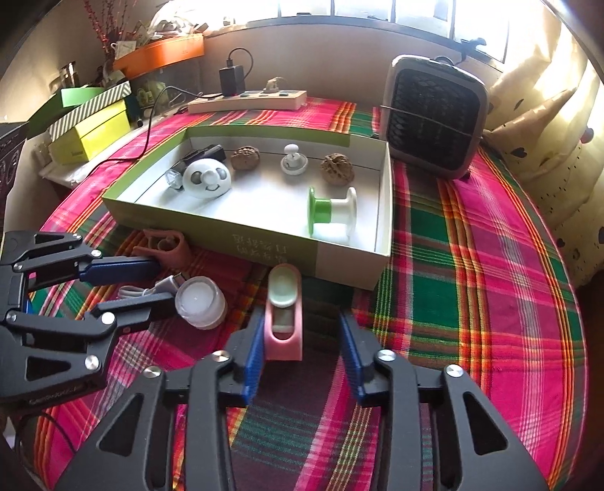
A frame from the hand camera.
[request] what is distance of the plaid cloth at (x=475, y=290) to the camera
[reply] It's 13.6 cm away.
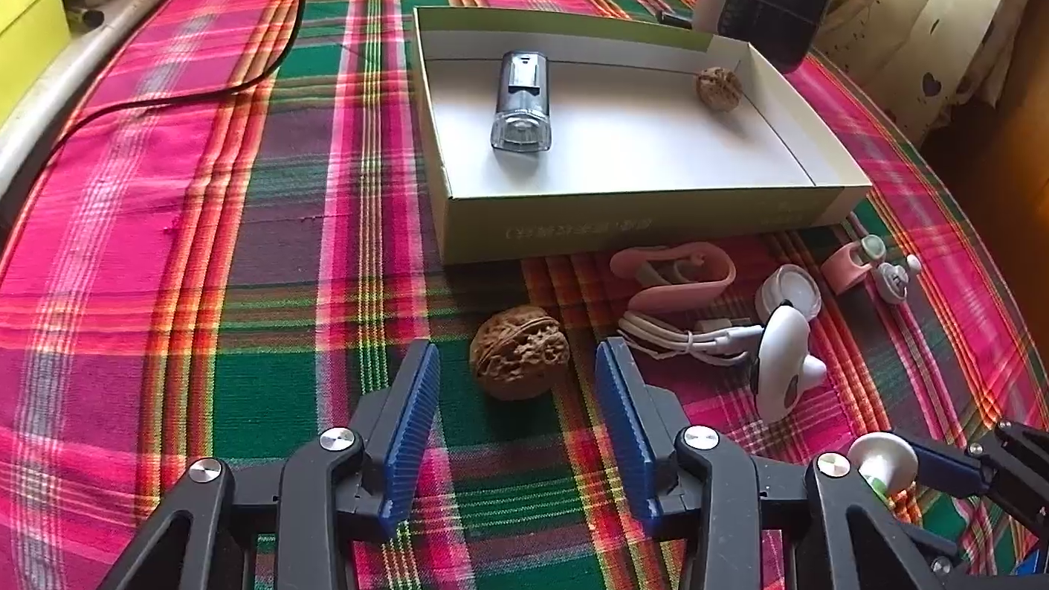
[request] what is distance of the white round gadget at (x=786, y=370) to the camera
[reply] It's 13.5 cm away.
